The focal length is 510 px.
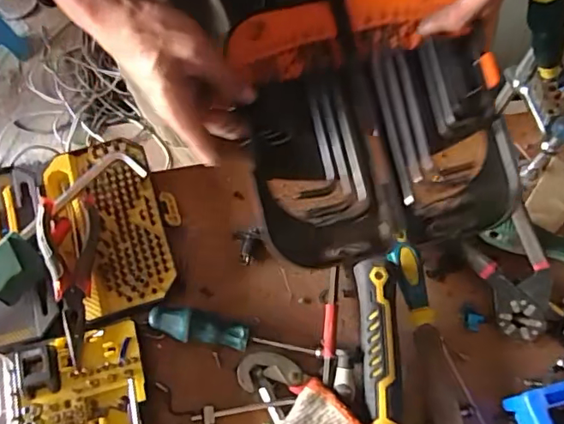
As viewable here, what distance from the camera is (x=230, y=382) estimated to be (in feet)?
1.502

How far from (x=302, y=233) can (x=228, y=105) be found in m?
0.116

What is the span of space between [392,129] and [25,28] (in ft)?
4.946

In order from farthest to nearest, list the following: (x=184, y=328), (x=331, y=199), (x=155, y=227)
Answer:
1. (x=155, y=227)
2. (x=184, y=328)
3. (x=331, y=199)

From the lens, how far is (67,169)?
534 mm

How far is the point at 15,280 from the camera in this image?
0.455 m

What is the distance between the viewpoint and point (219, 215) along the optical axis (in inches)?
20.99

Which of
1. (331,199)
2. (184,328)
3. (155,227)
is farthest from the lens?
(155,227)

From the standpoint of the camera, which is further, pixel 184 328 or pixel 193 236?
pixel 193 236

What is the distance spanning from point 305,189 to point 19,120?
1245mm

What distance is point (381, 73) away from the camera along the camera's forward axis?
1.386 feet

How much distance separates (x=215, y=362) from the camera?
0.465 m

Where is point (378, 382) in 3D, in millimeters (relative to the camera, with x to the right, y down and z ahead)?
(82, 144, 429)

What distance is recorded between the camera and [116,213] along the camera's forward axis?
0.512 metres

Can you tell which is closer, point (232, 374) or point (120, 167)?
point (232, 374)

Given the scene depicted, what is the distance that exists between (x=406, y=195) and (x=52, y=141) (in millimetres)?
1196

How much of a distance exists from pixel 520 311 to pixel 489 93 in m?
0.210

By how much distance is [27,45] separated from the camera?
1529 millimetres

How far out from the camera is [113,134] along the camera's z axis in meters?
1.381

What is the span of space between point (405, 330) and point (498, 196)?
14.9 cm

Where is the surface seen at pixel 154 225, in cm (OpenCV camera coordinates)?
(-12.6, 1.3, 50.5)

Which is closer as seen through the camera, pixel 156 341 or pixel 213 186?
pixel 156 341

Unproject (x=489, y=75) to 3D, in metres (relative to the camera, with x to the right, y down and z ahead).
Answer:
(0.160, -0.105, 0.398)
